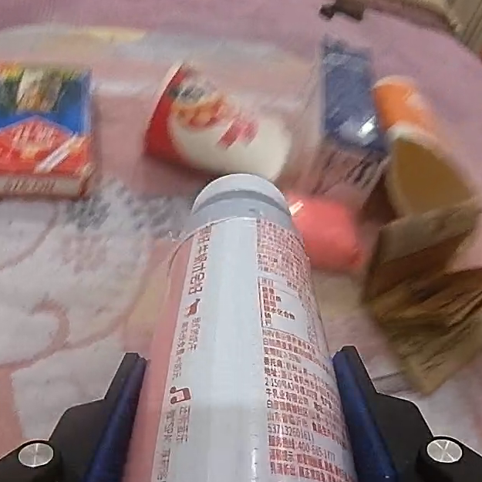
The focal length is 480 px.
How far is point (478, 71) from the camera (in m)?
1.442
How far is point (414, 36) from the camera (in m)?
1.466
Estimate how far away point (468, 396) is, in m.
0.210
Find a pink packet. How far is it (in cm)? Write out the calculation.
Position in the image: (325, 233)
Opposite edges: (316, 196), (348, 274)
Size in the image = sqrt((348 - 316)^2 + (274 - 196)^2) = 84 px
Real size ≈ 4.2 cm
Depth = focal length * real size / size in the image = 480 * 4.2 / 84 = 24.0 cm
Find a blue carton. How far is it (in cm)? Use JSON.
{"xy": [348, 106], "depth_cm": 24.5}
